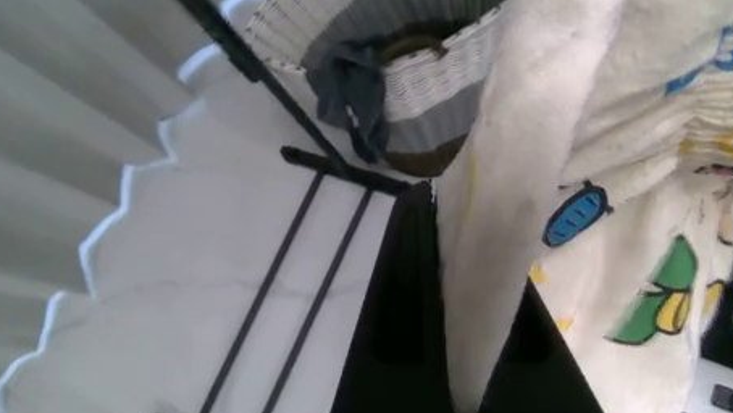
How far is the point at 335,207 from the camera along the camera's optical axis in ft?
4.154

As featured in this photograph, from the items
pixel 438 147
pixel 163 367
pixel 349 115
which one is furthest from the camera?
pixel 163 367

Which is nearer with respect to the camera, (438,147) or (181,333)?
(438,147)

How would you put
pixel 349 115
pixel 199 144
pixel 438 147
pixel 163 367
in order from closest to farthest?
pixel 349 115
pixel 438 147
pixel 163 367
pixel 199 144

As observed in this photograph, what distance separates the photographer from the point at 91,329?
53.26 inches

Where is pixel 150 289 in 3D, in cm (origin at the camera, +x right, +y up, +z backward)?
(-54.4, -21.2, -134.3)

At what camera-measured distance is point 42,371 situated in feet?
4.431

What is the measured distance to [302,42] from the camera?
104.4cm

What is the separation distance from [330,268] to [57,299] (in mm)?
753

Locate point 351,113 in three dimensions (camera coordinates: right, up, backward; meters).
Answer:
(-0.022, 0.141, -0.800)

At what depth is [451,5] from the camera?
109.3 cm

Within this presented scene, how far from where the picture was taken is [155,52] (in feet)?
4.521

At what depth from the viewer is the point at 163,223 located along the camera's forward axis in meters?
1.402

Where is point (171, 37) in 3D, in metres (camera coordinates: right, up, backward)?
(-0.523, 0.456, -1.437)

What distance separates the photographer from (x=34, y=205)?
127.4 centimetres

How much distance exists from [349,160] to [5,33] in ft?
2.466

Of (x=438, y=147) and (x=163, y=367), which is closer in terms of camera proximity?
(x=438, y=147)

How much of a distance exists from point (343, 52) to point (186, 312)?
0.841m

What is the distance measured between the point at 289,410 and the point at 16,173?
2.645ft

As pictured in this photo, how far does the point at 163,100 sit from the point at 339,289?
28.80 inches

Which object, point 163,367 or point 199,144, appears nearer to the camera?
point 163,367

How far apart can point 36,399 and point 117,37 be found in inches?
36.06

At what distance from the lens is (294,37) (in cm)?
102.1
